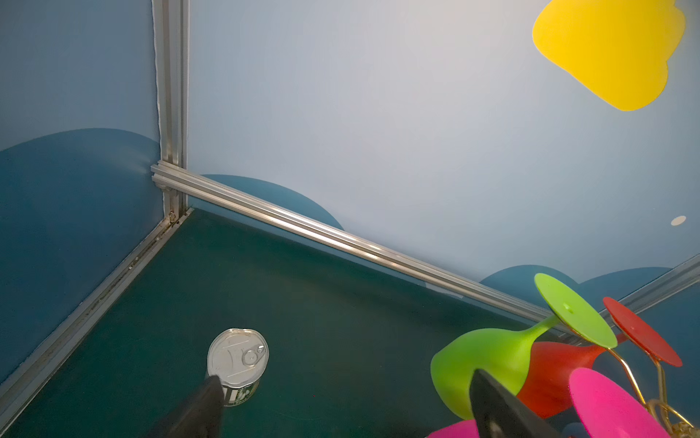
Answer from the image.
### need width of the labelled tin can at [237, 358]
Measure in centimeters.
The labelled tin can at [237, 358]: about 6.7 centimeters.

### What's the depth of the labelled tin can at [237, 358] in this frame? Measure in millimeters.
Looks like 312 millimeters.

